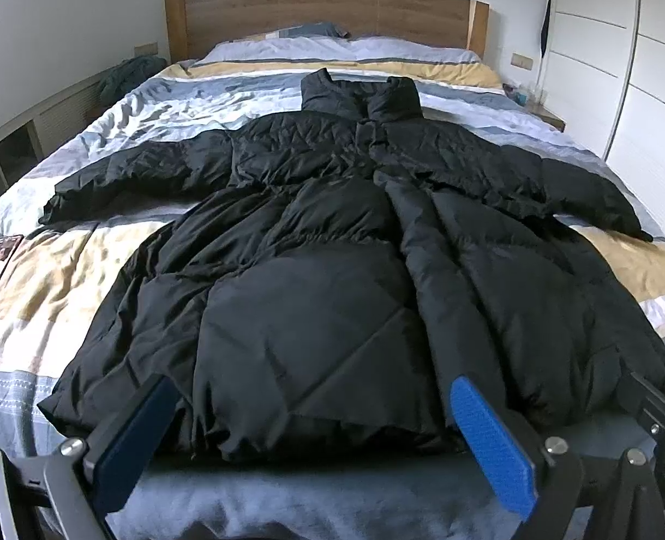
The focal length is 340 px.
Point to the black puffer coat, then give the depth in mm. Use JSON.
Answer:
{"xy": [346, 287], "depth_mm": 218}

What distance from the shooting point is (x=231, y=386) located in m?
0.181

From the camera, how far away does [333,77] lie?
1149mm

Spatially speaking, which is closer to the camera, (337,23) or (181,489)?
(181,489)

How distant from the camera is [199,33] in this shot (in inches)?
57.72

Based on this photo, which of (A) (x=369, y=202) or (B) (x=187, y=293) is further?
(A) (x=369, y=202)

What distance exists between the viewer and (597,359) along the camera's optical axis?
208mm

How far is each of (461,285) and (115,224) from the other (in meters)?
0.461

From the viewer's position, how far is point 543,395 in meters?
0.177

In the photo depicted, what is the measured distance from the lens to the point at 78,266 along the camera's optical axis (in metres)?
0.362

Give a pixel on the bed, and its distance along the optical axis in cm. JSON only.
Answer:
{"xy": [46, 293], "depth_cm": 31.9}

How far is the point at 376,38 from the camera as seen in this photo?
1.417 meters

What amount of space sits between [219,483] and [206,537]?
0.045 metres

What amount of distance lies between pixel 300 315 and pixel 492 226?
225 mm

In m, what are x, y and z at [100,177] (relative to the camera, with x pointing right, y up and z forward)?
(-0.349, 0.144, 0.404)

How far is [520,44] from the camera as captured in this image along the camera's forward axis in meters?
1.552

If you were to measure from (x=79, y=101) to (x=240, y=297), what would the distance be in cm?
195.3

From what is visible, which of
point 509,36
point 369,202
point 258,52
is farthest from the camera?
point 509,36

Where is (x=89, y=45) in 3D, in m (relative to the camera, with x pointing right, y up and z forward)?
(-1.357, 1.311, 1.202)
